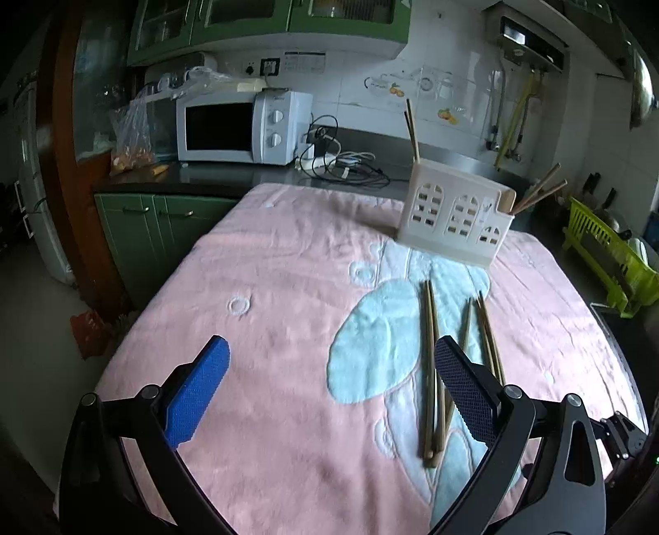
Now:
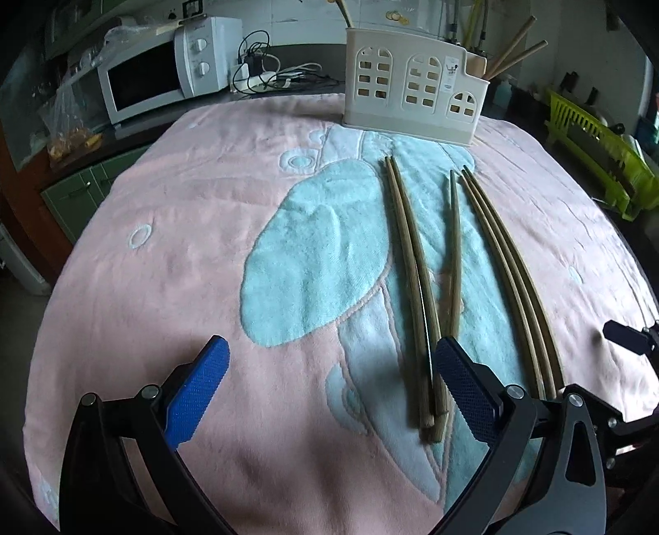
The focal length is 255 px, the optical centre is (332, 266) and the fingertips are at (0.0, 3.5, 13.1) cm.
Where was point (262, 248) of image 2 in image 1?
[340, 341]
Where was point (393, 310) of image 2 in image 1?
[417, 392]
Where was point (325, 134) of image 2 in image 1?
[382, 249]
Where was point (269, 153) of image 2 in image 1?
[341, 261]
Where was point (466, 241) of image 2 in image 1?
[470, 352]
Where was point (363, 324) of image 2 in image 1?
[399, 398]
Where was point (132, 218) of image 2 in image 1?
[229, 287]
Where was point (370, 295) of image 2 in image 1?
[405, 381]
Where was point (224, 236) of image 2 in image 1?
[313, 327]
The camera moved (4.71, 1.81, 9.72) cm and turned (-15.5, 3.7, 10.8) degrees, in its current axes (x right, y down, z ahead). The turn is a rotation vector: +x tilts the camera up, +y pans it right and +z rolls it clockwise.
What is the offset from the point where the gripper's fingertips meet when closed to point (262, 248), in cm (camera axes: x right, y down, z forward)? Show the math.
In image 1: (340, 341)
Lens distortion: small
With the camera's turn undone = (340, 341) rotated by (15.5, -3.7, -10.8) degrees = (331, 269)
Parallax in x = 331 - 262 = 69 px
Pixels from centre = 331 - 332 = -1 px
Depth = (focal length × move right - pixels from centre × move ahead) / parallax = (255 × 4.71 - (-1) × 9.72) / 69 = (1201.05 - (-9.72)) / 69 = 1210.77 / 69 = 17.5 cm
Right of the camera = (x - centre x) × depth / focal length = (262 - 332) × 17.5 / 255 = -4.8 cm
Down from the camera = (y - centre y) × depth / focal length = (248 - 266) × 17.5 / 255 = -1.2 cm
From the fingertips = (right, down, depth) - fingertips = (-4.8, -1.2, 17.5) - (0.0, 3.5, 13.1) = (-4.8, -4.7, 4.4) cm
Between the fingers? no
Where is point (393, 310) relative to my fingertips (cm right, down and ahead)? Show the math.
In image 1: (417, 392)
Lens distortion: too large to triangulate
Estimated depth ≈ 14.2 cm
Right of the camera ≈ 3.6 cm
Down from the camera ≈ 2.5 cm
From the fingertips = (right, down, depth) - fingertips = (3.6, 2.5, 14.2) - (0.0, 3.5, 13.1) = (3.6, -1.0, 1.1) cm
Between the fingers? maybe
